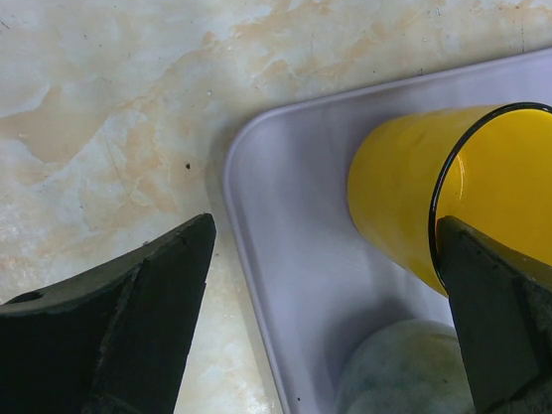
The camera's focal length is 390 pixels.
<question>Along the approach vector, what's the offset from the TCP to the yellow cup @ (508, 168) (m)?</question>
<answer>0.05</answer>
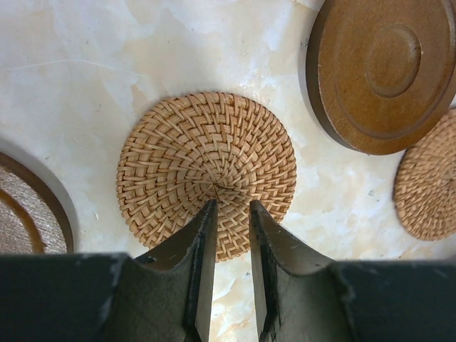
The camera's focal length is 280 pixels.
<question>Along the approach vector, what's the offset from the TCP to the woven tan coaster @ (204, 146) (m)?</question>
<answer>0.02</answer>
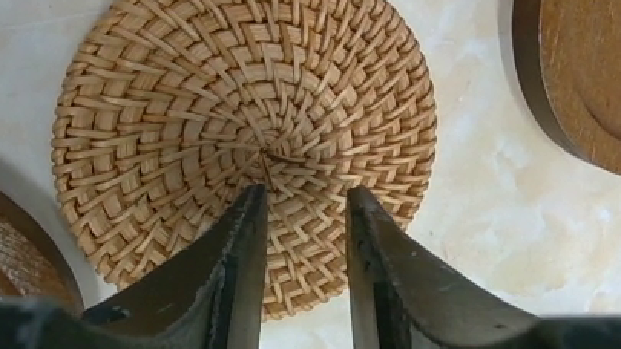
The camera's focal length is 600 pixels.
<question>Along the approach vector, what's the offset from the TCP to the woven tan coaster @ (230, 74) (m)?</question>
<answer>0.02</answer>
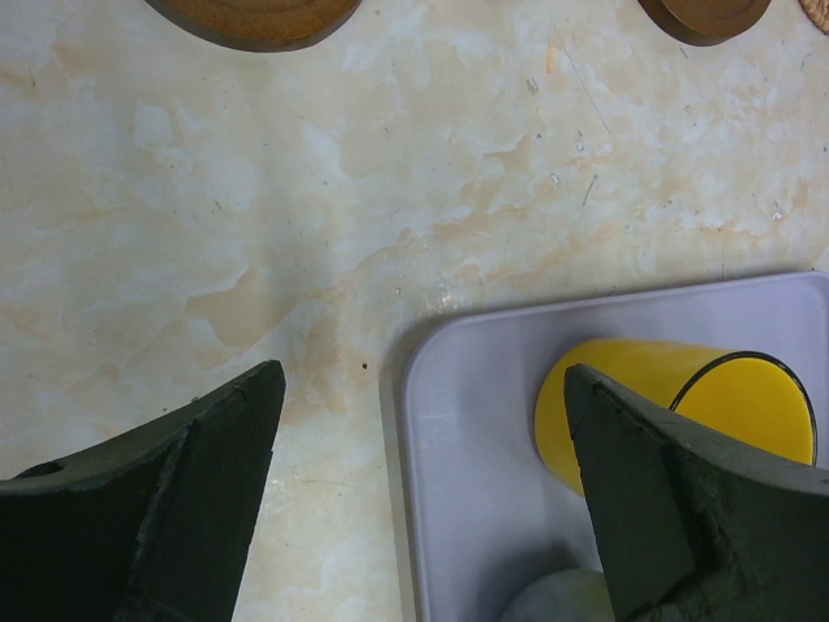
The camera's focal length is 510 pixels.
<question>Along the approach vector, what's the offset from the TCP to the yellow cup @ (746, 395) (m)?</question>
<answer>0.03</answer>
